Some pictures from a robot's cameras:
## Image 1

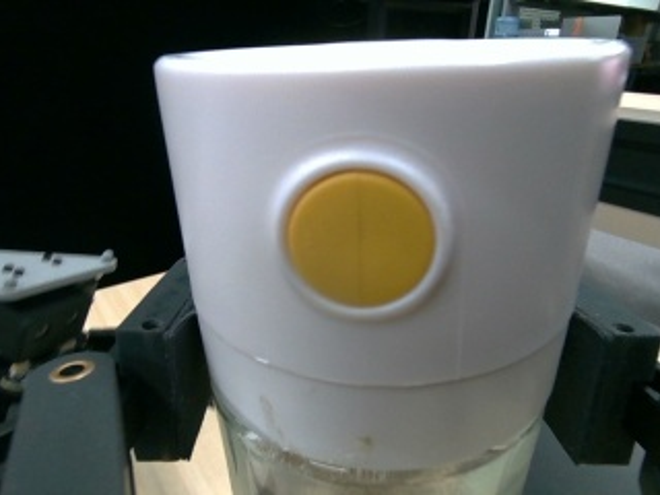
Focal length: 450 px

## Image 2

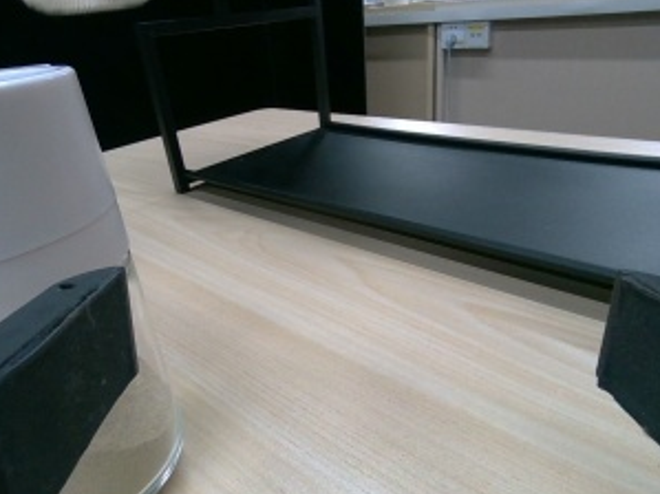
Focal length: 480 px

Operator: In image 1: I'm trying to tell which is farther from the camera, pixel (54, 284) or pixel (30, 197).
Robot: Pixel (30, 197)
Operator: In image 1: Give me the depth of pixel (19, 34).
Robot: ~95.3 cm
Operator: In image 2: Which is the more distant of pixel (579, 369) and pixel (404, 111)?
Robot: Pixel (404, 111)
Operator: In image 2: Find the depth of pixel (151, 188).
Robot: ~46.1 cm
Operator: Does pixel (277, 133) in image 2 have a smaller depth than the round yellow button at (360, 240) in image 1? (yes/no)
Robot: No
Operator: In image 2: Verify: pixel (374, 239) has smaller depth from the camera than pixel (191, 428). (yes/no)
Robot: No
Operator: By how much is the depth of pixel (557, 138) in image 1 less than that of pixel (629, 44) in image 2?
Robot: 119.6 cm
